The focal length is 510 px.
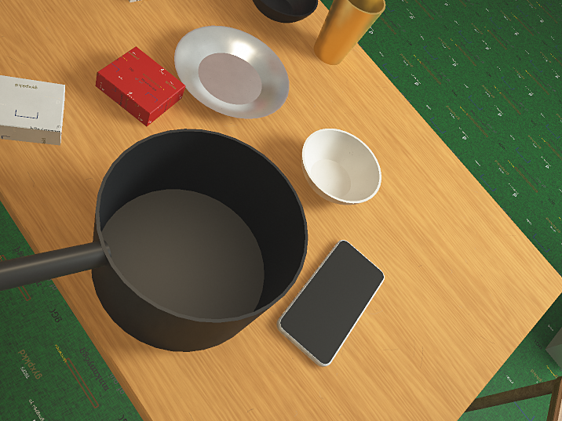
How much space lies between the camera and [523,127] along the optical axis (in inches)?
93.00

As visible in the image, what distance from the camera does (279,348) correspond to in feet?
1.839

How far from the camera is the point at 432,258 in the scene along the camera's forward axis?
705 millimetres

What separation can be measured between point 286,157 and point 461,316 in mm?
313

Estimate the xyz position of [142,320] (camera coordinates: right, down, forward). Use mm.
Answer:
(-124, 99, 455)

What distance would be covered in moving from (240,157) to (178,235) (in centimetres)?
11.5

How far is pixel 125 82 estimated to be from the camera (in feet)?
2.036

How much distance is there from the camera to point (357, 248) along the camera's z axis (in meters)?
0.666

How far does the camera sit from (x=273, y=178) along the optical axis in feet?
1.769

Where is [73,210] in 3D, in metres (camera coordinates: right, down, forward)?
(-0.224, 0.000, 0.548)

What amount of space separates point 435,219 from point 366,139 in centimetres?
15.4

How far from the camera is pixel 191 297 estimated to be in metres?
0.546

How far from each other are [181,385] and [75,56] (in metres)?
0.425

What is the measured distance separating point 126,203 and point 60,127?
0.109m

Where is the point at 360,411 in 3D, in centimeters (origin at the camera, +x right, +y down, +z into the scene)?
(8.8, 22.1, 56.1)

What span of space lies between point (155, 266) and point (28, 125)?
203 mm

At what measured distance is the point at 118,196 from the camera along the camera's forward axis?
535 mm

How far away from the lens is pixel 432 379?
24.17 inches
